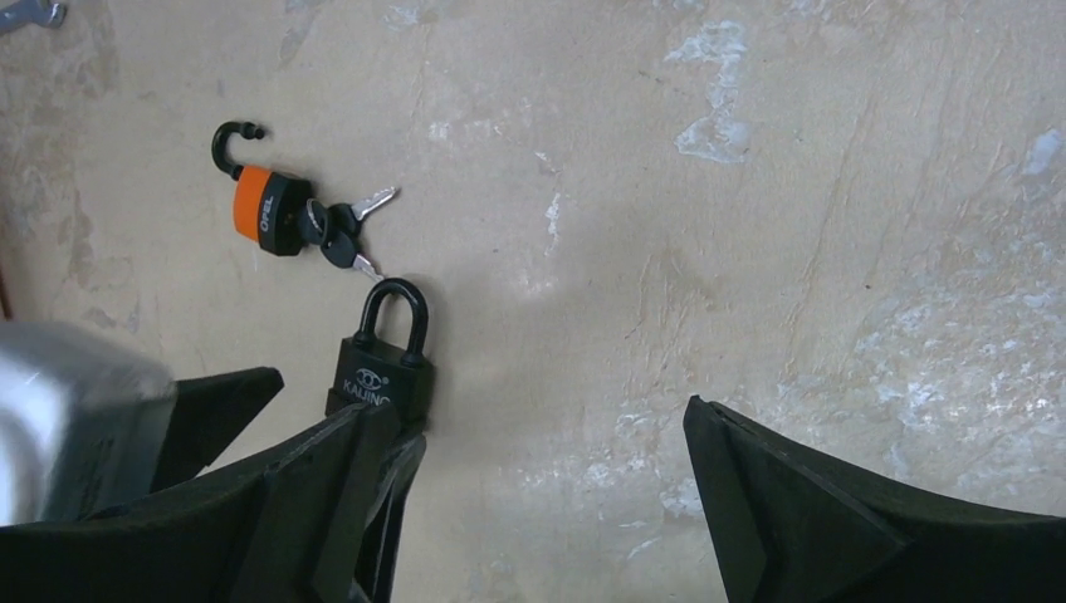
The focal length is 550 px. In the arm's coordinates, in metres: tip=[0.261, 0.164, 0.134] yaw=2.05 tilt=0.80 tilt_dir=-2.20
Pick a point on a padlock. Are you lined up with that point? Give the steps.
Padlock: pixel (382, 376)
Going straight down, the gripper lands at: (645, 337)
Error right in the image: about -0.131 m
Error up in the image: about -0.025 m
Image right, in the arm's axes = (cos(yaw), sin(yaw)) = (cos(2.05), sin(2.05)) = (-0.461, 0.887)
Image up, in the arm's axes = (-sin(yaw), cos(yaw)) = (-0.887, -0.461)
Move = error right * image right + error up * image up = -0.131 * (-0.461, 0.887) + (-0.025) * (-0.887, -0.461) = (0.083, -0.105) m
Goal = tip + move = (0.261, 0.164) + (0.083, -0.105) = (0.344, 0.059) m
Length of the move = sqrt(0.083^2 + (-0.105)^2) = 0.134 m
Lined up (within 0.02 m)? 0.134 >= 0.02, so no
